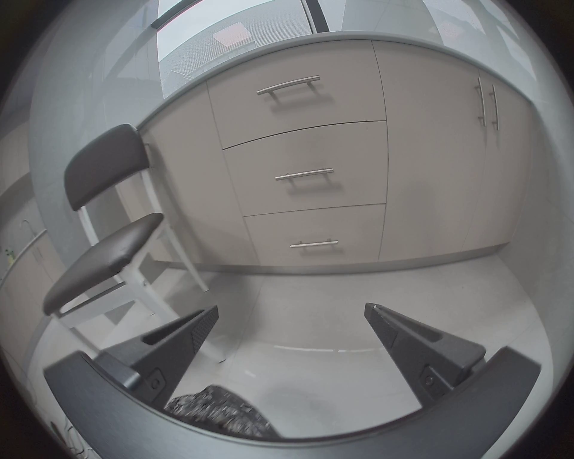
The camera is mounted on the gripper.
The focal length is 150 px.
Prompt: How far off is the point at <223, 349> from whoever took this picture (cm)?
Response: 42.1 centimetres

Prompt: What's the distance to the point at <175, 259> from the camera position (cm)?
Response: 73.9 centimetres

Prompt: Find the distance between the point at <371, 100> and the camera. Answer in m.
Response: 0.269 metres

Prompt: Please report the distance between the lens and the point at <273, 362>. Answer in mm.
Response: 373 millimetres

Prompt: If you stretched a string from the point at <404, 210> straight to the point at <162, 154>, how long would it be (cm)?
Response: 83.7 centimetres

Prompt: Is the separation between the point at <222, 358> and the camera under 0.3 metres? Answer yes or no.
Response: no

